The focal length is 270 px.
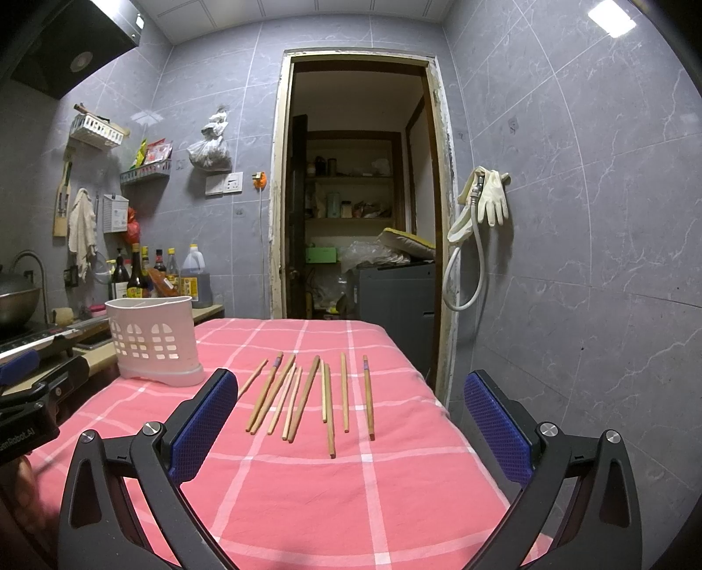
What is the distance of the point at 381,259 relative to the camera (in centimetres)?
151.8

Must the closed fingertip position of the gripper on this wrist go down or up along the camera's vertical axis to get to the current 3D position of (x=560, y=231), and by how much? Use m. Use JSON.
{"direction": "up", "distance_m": 0.200}

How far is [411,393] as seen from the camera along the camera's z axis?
0.329m

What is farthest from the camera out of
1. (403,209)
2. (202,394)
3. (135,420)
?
(403,209)

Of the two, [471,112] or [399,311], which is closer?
[471,112]

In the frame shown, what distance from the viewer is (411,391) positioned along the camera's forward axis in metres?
0.335

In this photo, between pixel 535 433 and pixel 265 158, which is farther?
pixel 265 158

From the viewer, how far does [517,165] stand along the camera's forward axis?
0.685 meters

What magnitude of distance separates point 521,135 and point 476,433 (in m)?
1.147

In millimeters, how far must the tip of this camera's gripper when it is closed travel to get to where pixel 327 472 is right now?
132

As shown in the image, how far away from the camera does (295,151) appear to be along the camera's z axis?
174.7 centimetres

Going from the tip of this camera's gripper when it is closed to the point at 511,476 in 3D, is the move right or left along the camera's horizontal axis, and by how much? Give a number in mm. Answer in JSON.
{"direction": "right", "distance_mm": 51}

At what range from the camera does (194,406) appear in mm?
76

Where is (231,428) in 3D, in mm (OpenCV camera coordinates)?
(-129, 149, 250)

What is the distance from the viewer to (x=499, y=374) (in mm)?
847

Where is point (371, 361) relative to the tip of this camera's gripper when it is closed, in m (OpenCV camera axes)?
(0.038, 0.081, 0.321)

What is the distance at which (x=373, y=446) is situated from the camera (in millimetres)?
225

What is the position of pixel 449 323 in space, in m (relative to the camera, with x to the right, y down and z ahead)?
(0.431, 0.129, 1.086)

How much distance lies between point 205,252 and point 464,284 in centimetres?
108.7

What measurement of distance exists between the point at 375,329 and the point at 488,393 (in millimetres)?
550

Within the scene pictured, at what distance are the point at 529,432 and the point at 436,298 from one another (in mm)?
1176

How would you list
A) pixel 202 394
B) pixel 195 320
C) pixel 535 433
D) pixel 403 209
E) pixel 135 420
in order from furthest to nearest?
pixel 403 209 > pixel 195 320 > pixel 135 420 > pixel 202 394 > pixel 535 433

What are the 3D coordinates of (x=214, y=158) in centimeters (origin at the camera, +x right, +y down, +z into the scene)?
(-53.4, -53.4, 88.3)

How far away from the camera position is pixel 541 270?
2.084ft

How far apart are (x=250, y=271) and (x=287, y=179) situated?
0.433 meters

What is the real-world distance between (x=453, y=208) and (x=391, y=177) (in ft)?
4.442

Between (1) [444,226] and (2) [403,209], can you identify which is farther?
(2) [403,209]
